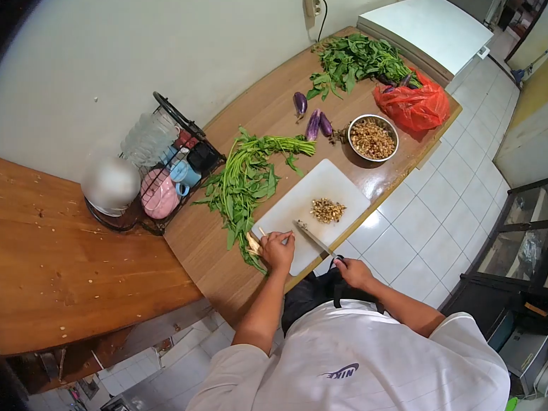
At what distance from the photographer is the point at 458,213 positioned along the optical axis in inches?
47.53

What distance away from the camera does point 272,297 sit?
0.521 m

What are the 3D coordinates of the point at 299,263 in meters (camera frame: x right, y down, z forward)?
(0.084, 0.193, 0.706)

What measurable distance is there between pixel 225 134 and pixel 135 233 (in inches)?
20.93

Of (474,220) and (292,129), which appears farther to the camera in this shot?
(474,220)

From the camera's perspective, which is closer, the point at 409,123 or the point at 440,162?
the point at 409,123

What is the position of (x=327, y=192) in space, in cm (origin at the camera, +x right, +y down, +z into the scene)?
(18.1, -4.3, 72.3)

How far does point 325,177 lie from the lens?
2.413 ft

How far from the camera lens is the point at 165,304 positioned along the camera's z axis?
57.5 centimetres

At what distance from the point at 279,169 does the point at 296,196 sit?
4.67 inches

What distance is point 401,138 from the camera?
2.248ft

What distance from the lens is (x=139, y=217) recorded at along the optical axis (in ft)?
2.679

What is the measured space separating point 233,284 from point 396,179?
2.303 ft

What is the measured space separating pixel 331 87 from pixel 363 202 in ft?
1.627

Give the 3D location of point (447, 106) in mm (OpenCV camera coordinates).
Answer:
(633, -385, 556)

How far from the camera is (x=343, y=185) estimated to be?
0.719 metres

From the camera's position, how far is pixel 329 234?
703 millimetres

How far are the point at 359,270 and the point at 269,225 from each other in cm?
33.6

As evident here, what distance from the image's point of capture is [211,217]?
0.803 m

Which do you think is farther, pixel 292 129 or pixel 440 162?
pixel 440 162

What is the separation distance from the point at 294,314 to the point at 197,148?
64.8 centimetres
